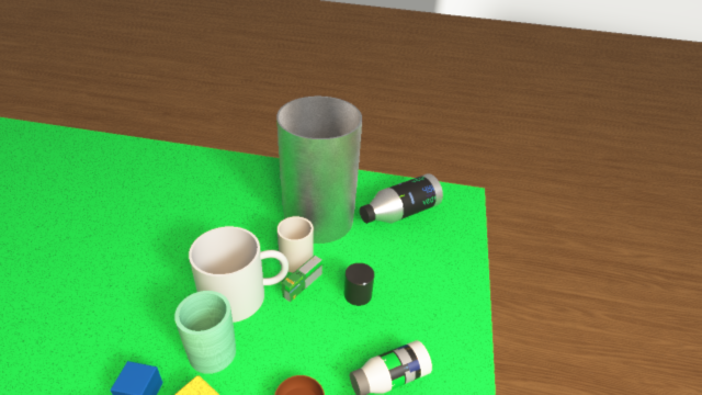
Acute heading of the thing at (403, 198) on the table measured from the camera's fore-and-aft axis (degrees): 56
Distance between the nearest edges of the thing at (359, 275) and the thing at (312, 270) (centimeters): 4.5
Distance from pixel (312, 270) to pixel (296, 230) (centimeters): 7.5
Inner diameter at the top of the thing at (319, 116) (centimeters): 11.8
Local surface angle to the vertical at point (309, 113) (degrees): 0
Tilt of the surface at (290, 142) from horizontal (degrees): 90
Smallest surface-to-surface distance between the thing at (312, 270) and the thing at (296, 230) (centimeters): 0.8
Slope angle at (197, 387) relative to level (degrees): 0
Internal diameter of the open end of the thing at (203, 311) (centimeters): 5.4
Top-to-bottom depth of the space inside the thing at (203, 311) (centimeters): 8.1
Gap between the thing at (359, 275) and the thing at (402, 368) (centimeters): 9.3
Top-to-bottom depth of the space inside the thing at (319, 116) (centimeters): 19.6
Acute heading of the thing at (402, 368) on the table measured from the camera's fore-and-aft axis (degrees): 63
